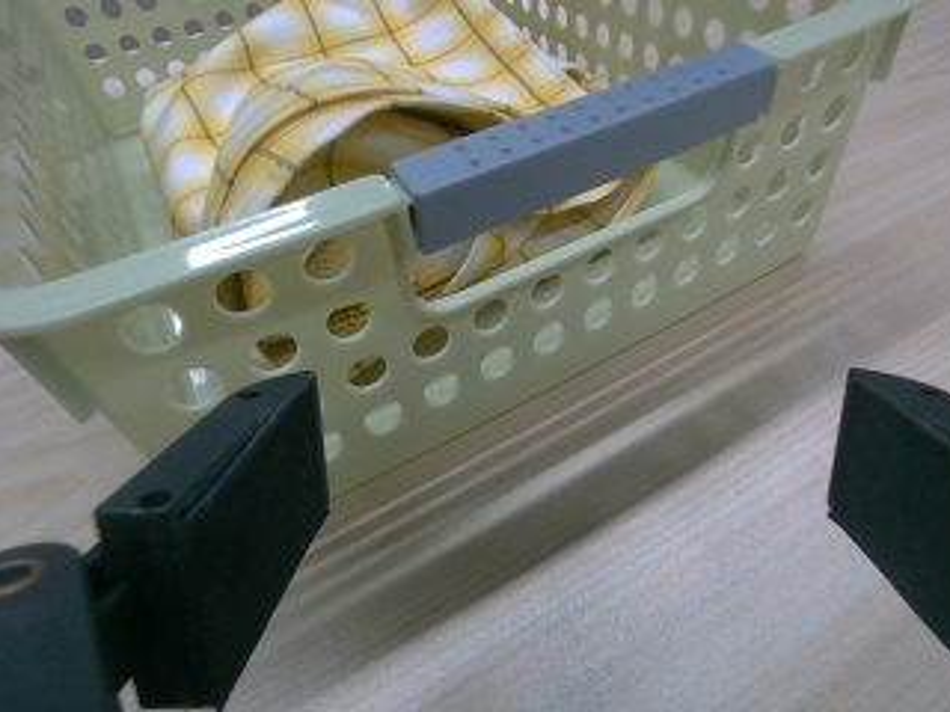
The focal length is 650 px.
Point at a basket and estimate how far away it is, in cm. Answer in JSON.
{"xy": [488, 333], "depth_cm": 14.7}
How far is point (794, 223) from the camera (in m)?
0.192
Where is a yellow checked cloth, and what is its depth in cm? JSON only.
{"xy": [345, 81], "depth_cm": 17.6}
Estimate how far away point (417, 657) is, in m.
0.131
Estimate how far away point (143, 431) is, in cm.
11.5
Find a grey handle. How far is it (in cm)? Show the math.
Location: (512, 170)
Opposite edges: (576, 99), (605, 180)
Span in the image = √((605 − 576)² + (180 − 99)²) = 86 px
Physical span ≈ 1.5 cm
Depth = focal length × physical span / span in the image = 650 × 1.5 / 86 = 11.3 cm
